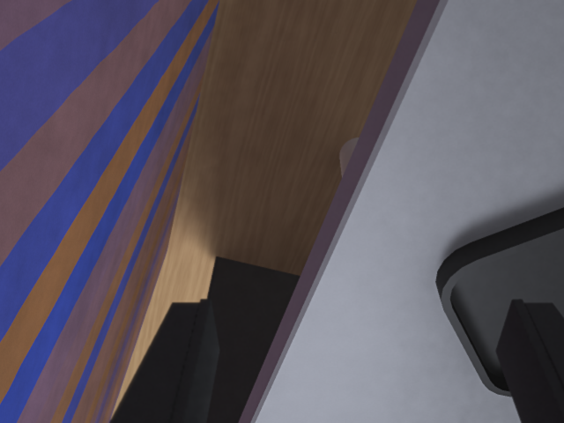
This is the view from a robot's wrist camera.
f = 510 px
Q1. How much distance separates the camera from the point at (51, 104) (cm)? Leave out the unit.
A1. 23.6

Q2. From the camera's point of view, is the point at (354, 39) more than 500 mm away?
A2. Yes.

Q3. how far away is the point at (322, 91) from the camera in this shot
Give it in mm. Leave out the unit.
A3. 1068

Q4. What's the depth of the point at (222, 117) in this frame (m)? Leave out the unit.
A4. 1.113

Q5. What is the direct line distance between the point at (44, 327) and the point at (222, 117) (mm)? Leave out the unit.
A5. 837

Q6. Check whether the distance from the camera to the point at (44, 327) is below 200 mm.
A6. No.

